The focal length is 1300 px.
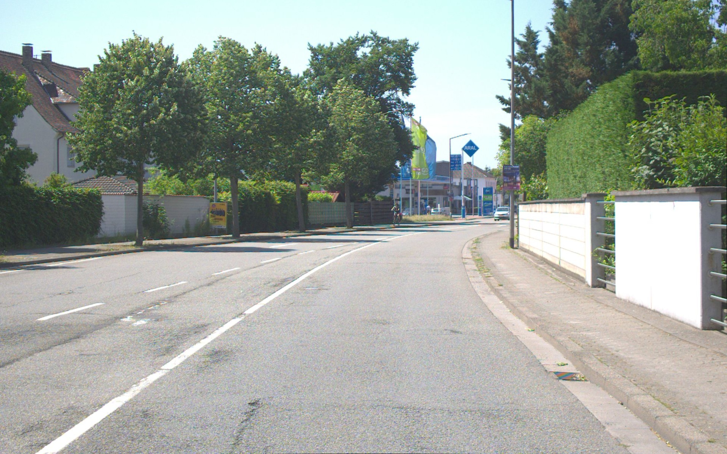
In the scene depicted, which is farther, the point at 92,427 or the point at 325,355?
the point at 325,355

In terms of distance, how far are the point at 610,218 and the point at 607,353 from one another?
971 centimetres

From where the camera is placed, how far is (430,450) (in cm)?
809

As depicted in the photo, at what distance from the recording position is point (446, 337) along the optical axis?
48.8 ft

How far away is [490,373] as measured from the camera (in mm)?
11822

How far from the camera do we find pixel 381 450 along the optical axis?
26.5 feet

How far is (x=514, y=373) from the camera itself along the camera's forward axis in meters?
11.8

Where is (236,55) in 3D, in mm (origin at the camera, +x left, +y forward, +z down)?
(5271, 55016, -7019)

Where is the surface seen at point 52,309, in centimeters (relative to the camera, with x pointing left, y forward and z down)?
(451, 1899, 126)

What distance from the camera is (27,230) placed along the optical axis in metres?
43.6

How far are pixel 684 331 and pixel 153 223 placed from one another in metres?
32.8

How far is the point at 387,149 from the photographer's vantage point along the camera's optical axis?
79.8m

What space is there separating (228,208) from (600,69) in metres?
19.1

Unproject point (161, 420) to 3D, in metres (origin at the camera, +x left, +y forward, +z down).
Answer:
(1.41, 9.14, 1.39)

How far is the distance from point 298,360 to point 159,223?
43653mm

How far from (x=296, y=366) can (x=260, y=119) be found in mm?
42503

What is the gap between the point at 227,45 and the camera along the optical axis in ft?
184

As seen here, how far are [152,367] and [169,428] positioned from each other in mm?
3371

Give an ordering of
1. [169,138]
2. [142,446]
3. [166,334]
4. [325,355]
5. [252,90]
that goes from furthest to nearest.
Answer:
[252,90] > [169,138] > [166,334] > [325,355] > [142,446]

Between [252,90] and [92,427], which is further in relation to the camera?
[252,90]

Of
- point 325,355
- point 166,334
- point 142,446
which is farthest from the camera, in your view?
point 166,334

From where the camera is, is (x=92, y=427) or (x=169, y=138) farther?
(x=169, y=138)

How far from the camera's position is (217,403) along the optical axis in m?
9.93
